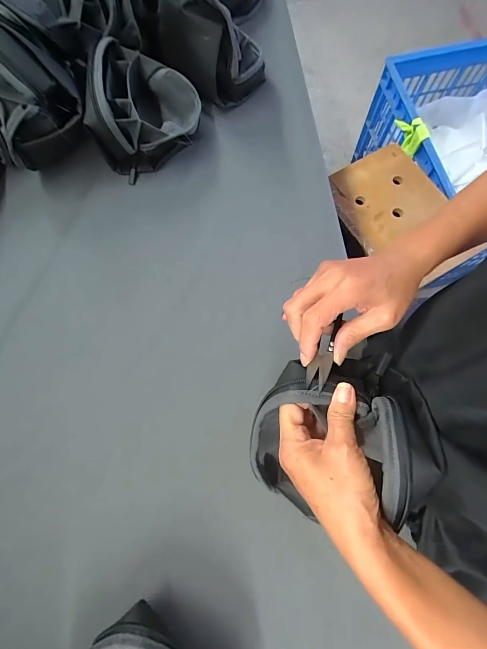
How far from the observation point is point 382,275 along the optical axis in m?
0.24

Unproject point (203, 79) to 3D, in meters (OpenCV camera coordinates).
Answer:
(-0.065, -0.403, 0.510)

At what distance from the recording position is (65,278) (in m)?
0.53

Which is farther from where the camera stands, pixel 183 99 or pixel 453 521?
pixel 183 99

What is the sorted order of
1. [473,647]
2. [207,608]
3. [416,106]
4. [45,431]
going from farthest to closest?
[416,106]
[45,431]
[207,608]
[473,647]

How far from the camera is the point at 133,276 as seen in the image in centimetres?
53.2

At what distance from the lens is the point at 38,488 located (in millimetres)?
429

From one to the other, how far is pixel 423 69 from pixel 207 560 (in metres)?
1.37

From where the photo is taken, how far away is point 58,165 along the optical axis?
48.9 cm

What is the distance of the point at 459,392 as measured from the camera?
207 mm

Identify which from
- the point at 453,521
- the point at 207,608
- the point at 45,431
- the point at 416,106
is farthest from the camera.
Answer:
the point at 416,106

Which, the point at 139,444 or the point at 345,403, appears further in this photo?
the point at 139,444

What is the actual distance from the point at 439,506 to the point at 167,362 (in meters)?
0.42

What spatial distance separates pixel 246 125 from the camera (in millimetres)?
550

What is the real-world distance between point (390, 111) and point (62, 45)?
1.00m

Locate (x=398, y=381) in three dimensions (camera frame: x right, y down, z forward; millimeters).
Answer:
(141, 52, 283)

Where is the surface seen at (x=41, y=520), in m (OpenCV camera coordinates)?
(-0.268, 0.259, 0.410)

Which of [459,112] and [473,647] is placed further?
[459,112]

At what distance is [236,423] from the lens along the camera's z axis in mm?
529

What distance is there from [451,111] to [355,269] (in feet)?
4.24

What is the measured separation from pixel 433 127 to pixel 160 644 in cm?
154.8

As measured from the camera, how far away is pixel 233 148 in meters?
0.54

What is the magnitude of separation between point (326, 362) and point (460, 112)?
4.448ft
